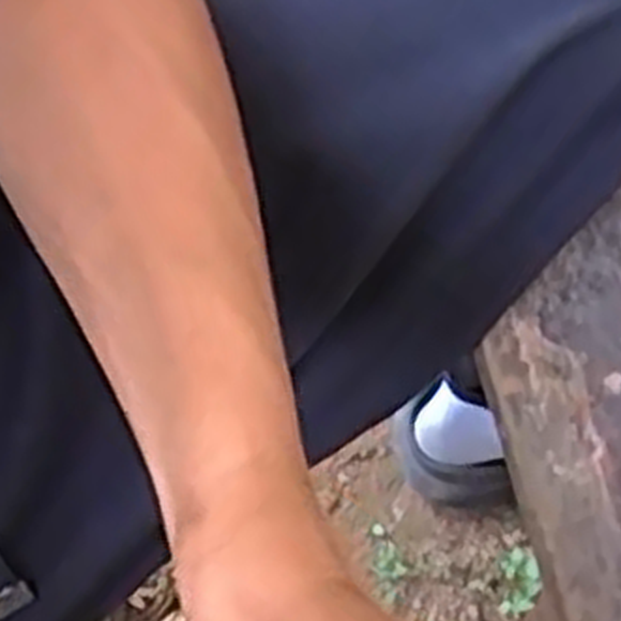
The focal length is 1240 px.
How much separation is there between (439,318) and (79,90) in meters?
0.146

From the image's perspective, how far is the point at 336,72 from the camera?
402 millimetres

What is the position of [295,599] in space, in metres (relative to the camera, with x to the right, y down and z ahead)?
(-0.003, 0.065, 0.276)

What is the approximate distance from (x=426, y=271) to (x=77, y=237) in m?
0.122

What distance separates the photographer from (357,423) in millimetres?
455

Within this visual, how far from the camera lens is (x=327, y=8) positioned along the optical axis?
0.409 meters

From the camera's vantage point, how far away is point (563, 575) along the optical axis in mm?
410

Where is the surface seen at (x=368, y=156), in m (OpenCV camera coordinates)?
(0.019, -0.048, 0.401)

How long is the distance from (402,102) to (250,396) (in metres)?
0.130

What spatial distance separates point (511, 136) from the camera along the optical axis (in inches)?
15.36

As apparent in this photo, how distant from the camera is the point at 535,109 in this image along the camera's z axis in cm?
38.6

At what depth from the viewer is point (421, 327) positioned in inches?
17.00

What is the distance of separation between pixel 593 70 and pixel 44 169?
0.542 ft

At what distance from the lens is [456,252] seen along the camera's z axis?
1.359ft

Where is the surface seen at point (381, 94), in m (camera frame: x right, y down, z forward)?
(0.023, -0.067, 0.396)

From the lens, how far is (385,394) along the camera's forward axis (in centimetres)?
44.9
